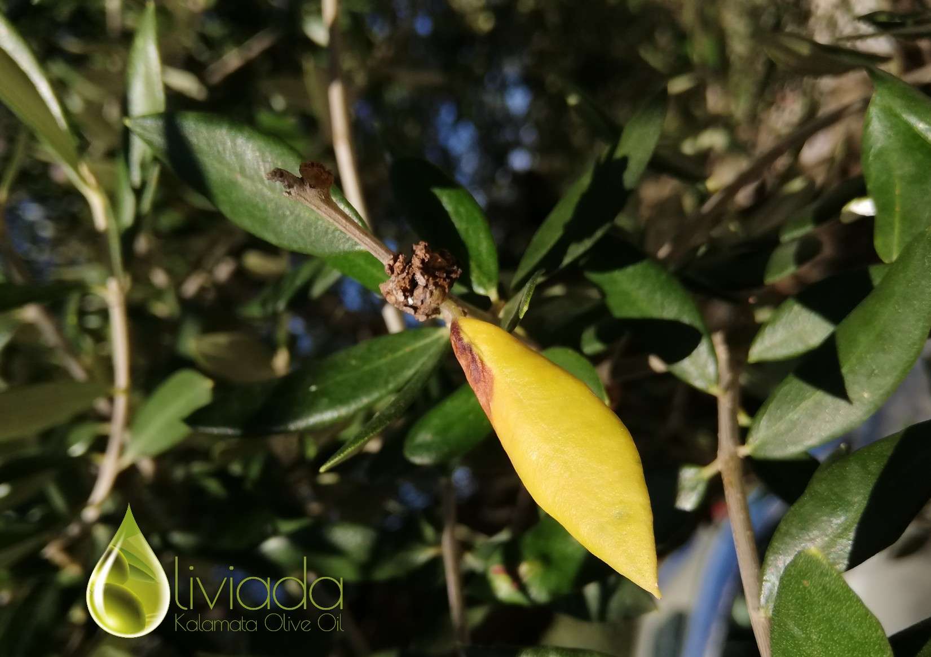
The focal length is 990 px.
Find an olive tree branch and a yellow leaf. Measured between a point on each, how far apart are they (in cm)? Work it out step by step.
Olive tree branch: pixel (345, 223), depth ≈ 13.9 cm
Yellow leaf: pixel (563, 447), depth ≈ 12.9 cm
Difference in the image plane ≈ 4.2 cm
Depth difference = 13.9 - 12.9 = 1.0 cm
Straight-line distance = √(difference in the image plane² + depth difference²) = √(4.2² + 1.0²) = 4.3 cm
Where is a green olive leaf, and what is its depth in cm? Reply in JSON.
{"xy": [247, 188], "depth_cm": 16.8}
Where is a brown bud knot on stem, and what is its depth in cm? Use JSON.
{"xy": [420, 280], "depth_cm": 14.3}
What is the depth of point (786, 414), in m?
0.162
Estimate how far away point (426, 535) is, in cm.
22.5
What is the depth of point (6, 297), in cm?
18.8
